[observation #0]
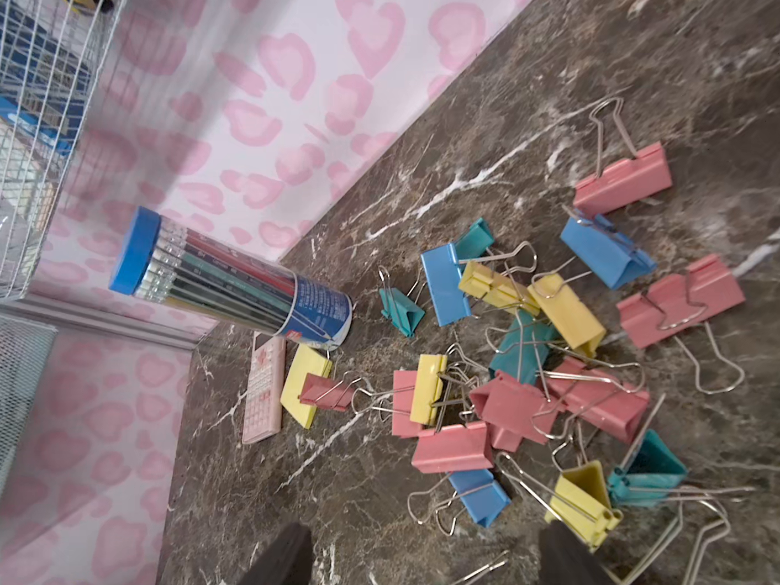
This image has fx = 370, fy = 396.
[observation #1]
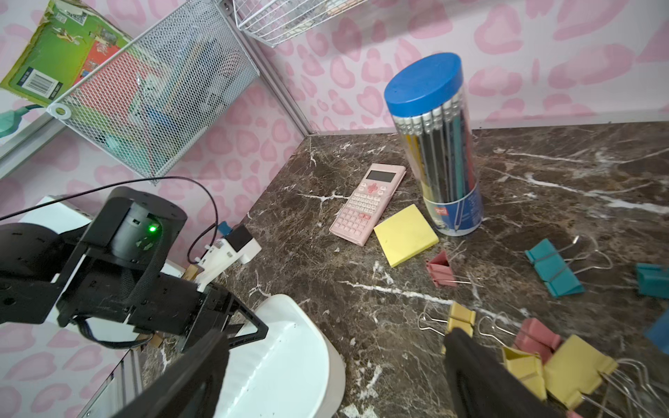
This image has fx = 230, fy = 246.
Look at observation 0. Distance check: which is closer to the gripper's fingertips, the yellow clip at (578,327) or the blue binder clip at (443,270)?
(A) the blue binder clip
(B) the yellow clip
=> (B)
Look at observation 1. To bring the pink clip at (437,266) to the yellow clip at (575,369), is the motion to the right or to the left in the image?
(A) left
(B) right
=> (B)
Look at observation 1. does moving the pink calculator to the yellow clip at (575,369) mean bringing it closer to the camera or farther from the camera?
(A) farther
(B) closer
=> (B)
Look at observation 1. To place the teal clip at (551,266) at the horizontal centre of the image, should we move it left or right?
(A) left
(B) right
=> (A)
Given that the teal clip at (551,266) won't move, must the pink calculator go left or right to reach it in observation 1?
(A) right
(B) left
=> (A)
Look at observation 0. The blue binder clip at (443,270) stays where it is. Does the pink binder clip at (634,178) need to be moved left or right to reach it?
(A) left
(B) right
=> (A)
